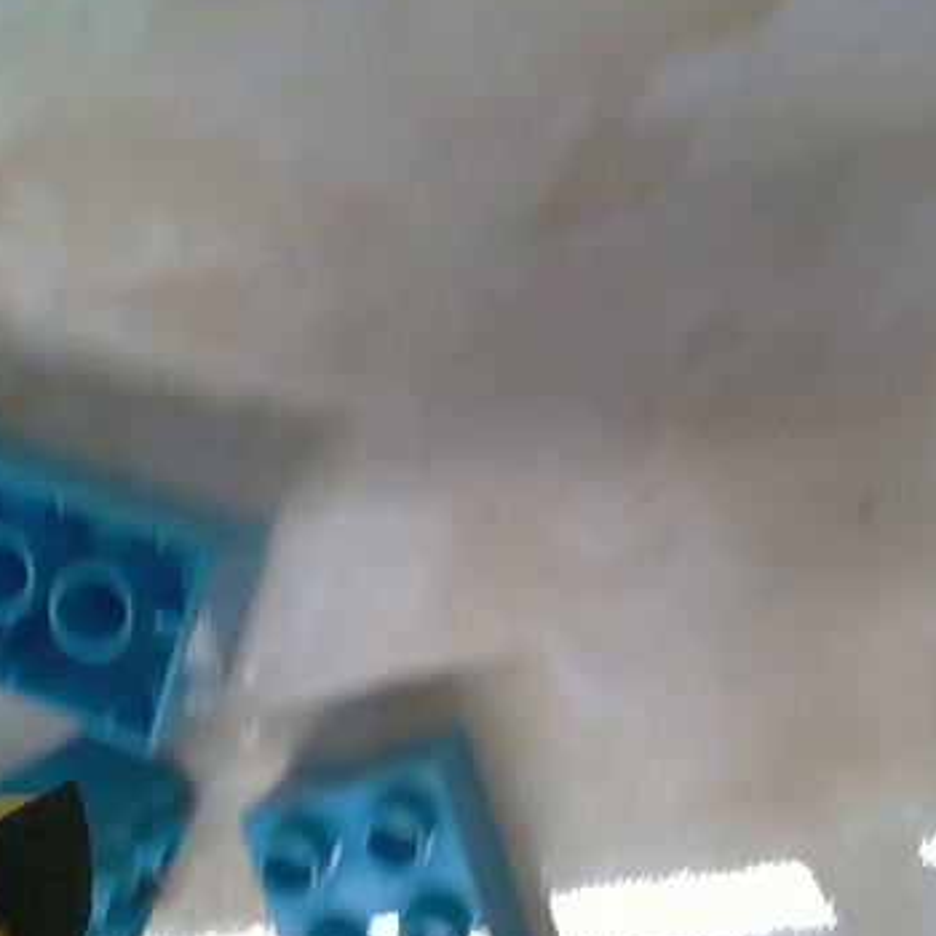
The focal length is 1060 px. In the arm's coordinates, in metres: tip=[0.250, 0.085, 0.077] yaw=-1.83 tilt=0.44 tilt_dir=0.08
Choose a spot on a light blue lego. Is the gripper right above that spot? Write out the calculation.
Light blue lego: pixel (381, 865)
Going straight down, the gripper lands at: (611, 662)
Error right in the image ≈ -0.031 m
Error up in the image ≈ -0.025 m
Image right, in the arm's axes = (cos(yaw), sin(yaw)) = (cos(-1.83), sin(-1.83)) = (-0.256, -0.967)
Image up, in the arm's axes = (-sin(yaw), cos(yaw)) = (0.967, -0.256)
Move = error right · image right + error up · image up = -0.031 · (-0.256, -0.967) + (-0.025) · (0.967, -0.256) = (-0.016, 0.036) m
New position = tip + move = (0.250, 0.085) + (-0.016, 0.036) = (0.234, 0.121) m
Distance to move = √((-0.016)² + 0.036²) = 0.039 m
Lined up (within 0.02 m)? 0.039 ≥ 0.02, so no
